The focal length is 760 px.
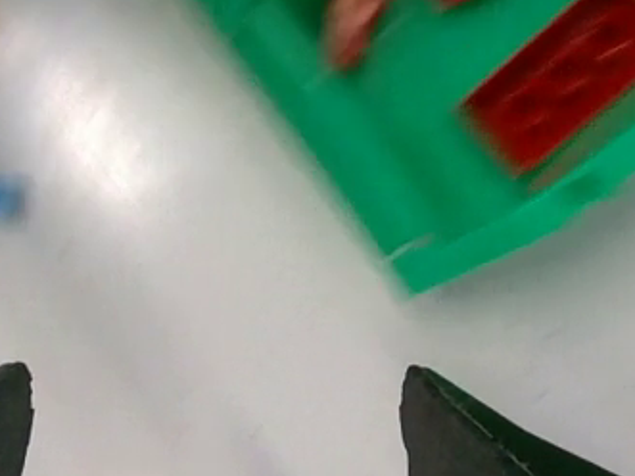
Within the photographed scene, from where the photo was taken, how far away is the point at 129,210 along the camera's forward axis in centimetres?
29.6

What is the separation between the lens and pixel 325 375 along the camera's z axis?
290 mm

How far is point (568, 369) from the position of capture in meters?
0.28

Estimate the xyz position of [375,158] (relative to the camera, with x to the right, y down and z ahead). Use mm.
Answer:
(17, -24, 240)

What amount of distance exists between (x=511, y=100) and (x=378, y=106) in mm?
47

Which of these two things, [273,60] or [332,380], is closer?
[273,60]

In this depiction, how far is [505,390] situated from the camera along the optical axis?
0.28m

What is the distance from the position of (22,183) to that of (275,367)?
0.13 meters

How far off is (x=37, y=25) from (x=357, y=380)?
0.19m

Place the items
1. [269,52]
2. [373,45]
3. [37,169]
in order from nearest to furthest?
[269,52] → [373,45] → [37,169]

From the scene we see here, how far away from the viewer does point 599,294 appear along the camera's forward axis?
10.93 inches

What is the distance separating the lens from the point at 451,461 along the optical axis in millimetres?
112

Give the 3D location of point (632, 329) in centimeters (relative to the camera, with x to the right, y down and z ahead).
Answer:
(11.1, 3.3, 27.7)

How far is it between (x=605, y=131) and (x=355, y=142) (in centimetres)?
7.7

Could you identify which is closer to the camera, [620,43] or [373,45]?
[620,43]

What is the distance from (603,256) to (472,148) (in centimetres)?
6.0

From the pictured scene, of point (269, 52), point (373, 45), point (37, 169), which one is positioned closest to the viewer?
point (269, 52)

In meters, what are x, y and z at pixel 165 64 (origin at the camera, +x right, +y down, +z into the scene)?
(-0.059, -0.067, 0.292)

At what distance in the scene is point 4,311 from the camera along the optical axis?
0.30 metres

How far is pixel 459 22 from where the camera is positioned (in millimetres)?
275

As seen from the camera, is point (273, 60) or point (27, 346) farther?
point (27, 346)

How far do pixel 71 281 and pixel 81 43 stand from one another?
9.5 cm

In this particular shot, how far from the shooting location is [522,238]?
0.684 feet
